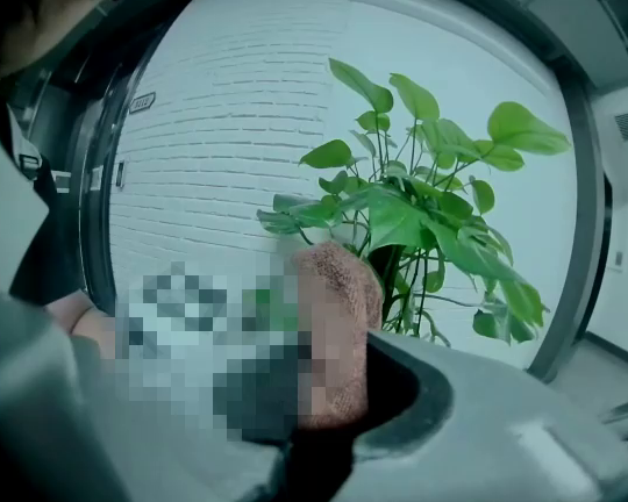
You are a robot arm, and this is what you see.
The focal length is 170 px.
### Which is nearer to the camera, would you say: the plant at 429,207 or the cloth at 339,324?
The cloth is nearer.

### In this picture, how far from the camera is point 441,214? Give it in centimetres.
Around 18.6cm.

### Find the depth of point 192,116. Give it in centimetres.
The depth is 64.2cm.

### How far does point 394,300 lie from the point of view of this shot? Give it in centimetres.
It's 37.5cm away.

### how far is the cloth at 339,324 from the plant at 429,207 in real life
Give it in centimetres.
Best guess: 21.0cm.

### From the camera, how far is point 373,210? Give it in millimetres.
161mm, roughly.

